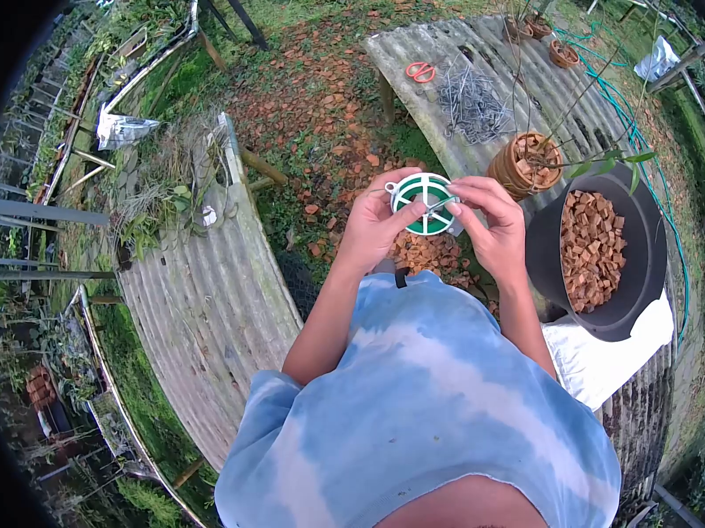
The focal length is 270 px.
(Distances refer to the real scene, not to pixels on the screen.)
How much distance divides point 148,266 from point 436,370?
129.0 cm

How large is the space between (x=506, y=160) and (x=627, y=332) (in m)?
0.57

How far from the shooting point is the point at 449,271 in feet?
4.44

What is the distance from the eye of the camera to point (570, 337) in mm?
611

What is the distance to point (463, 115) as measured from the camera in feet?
2.42

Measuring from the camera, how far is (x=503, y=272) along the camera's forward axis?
296 millimetres

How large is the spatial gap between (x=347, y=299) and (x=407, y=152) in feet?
4.06

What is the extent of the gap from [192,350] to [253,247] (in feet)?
1.74

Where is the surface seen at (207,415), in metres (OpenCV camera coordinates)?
(-0.671, 0.658, 0.942)

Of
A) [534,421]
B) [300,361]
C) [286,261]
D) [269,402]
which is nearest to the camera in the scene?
[534,421]

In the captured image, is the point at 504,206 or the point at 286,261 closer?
the point at 504,206

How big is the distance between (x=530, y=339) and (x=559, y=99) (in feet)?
3.37

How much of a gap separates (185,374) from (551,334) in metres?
1.42

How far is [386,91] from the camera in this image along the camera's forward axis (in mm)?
1134

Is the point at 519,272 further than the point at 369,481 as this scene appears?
Yes

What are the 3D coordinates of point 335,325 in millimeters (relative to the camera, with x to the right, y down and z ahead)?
(-25, 86, 377)

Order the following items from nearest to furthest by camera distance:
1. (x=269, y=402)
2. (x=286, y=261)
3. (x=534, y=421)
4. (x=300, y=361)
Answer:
(x=534, y=421) < (x=269, y=402) < (x=300, y=361) < (x=286, y=261)

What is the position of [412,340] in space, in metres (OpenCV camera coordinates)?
(0.066, 0.085, 0.287)

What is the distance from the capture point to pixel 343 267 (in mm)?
352

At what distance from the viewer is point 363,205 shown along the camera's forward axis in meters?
0.33

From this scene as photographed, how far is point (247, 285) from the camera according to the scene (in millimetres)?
902

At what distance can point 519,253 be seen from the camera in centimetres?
28.0
